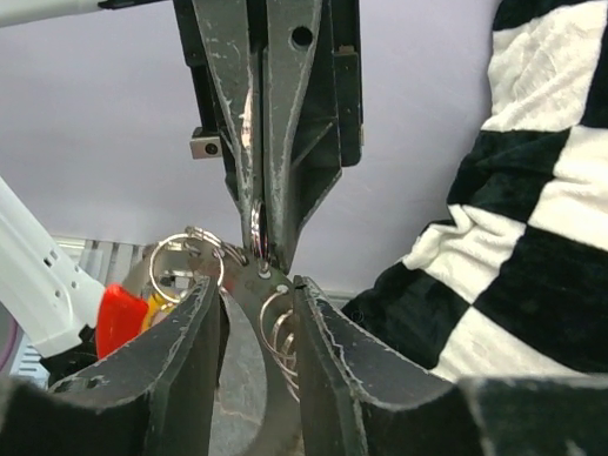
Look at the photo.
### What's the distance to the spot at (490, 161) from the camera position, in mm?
676

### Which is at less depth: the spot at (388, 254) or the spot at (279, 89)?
spot at (279, 89)

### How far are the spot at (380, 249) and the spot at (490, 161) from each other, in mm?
243

